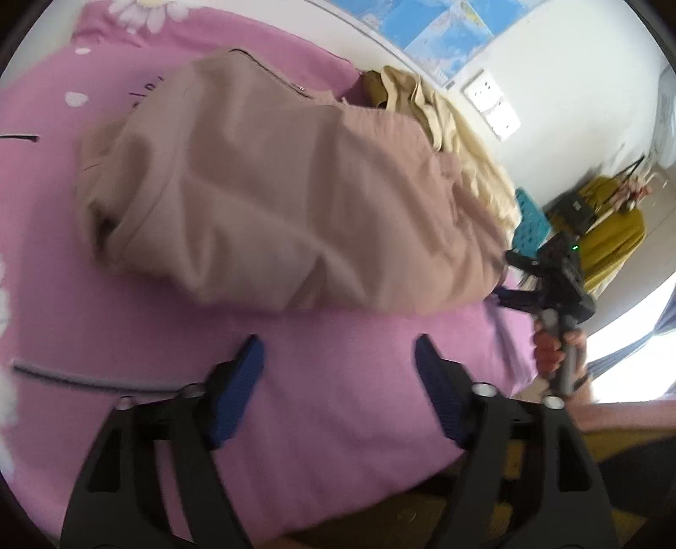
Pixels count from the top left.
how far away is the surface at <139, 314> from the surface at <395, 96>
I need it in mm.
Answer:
They're about 454 millimeters apart.
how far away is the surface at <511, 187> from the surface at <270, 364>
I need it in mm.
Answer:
They're about 602 millimeters apart.
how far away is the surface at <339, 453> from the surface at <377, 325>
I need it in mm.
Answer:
They're about 92 millimeters apart.
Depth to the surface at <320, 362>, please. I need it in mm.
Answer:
138 millimeters.
